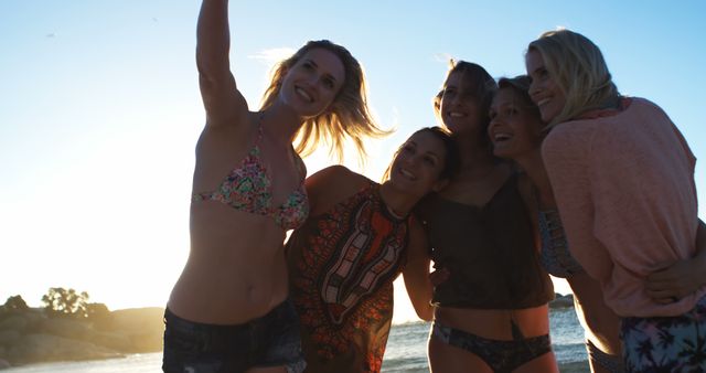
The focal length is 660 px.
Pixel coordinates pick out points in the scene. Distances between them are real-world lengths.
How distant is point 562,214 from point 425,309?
221 centimetres

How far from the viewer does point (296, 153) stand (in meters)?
4.49

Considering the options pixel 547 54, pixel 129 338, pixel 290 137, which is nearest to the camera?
pixel 547 54

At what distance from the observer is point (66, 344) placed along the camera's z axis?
4928cm

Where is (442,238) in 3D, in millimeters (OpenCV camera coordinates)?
(611, 356, 4508)

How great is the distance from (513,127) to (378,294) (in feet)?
5.04

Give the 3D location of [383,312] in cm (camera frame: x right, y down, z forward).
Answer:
(22, 93, 489)

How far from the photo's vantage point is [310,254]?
15.3 feet

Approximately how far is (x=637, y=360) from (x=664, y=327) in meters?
0.17

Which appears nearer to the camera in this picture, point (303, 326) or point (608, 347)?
point (608, 347)

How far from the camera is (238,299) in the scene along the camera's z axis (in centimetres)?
366

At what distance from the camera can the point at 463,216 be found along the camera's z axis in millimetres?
4434

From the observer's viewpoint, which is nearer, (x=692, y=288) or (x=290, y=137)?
(x=692, y=288)

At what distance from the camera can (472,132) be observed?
190 inches

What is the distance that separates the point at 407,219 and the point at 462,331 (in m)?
0.91

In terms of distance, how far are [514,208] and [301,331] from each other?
1.68 meters

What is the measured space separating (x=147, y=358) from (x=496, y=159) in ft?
152

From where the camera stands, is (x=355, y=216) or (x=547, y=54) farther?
(x=355, y=216)

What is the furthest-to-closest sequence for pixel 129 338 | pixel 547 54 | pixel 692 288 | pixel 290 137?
pixel 129 338 → pixel 290 137 → pixel 547 54 → pixel 692 288

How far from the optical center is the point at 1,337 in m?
47.1

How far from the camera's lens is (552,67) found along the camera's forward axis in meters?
3.33

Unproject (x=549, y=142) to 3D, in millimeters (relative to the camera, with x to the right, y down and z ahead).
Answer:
(830, -184, 2797)

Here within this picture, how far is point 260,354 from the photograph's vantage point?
12.4ft
